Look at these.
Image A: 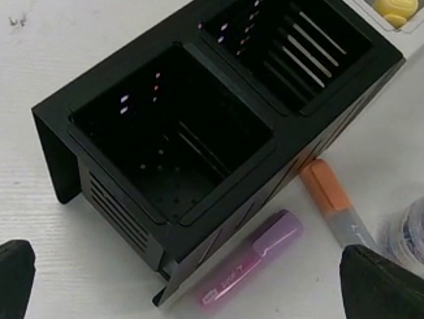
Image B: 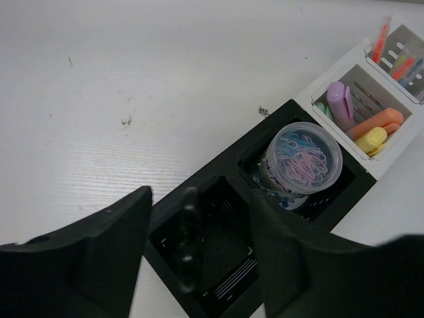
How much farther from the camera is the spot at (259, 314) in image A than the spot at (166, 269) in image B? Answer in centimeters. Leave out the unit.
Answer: 17.0
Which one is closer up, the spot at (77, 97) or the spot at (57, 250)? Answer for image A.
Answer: spot at (77, 97)
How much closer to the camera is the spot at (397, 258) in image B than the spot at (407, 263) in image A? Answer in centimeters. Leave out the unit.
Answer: 33.0
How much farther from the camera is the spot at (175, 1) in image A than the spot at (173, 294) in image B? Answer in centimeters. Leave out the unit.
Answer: 28.0
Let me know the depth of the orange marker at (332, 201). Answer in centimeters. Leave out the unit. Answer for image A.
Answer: 38.5
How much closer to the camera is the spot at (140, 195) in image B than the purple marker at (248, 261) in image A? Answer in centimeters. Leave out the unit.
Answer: 22.5
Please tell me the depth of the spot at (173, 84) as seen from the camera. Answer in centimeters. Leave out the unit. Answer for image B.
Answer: 38.4
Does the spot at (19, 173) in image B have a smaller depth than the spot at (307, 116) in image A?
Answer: no
